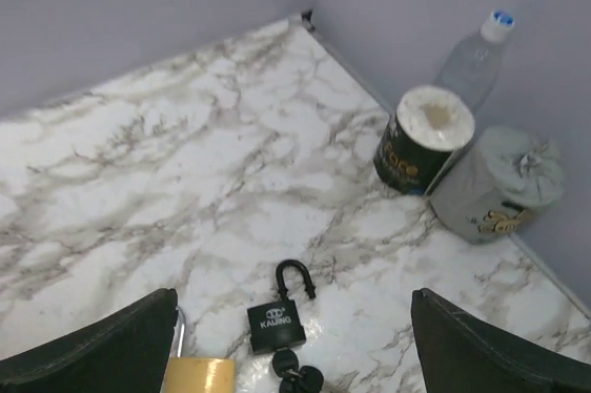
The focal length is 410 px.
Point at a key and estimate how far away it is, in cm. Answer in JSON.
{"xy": [285, 363], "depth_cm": 42.1}
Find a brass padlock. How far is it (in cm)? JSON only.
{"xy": [199, 384], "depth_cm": 40.0}
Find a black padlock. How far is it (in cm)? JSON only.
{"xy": [277, 327], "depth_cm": 42.8}
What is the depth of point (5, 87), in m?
0.482
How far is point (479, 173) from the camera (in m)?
0.470
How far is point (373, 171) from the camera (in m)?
0.575
